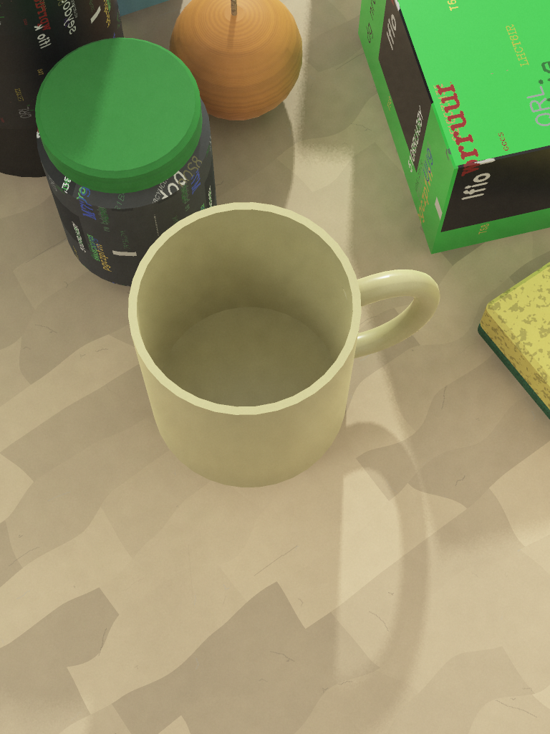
The mug at (x=257, y=338) and the jar at (x=123, y=150): which one is nearer to the camera?
Answer:
The jar.
The spot at (x=302, y=414) and the spot at (x=380, y=92): which one is nearer to the camera?
Answer:
The spot at (x=302, y=414).
distance from camera to the spot at (x=172, y=359)? [cm]
Answer:
51.1cm.
Quick one: depth of the spot at (x=317, y=370)? [cm]
Answer:
51.0cm.
Give me the depth of the spot at (x=49, y=152). [cm]
Answer:
44.8cm.
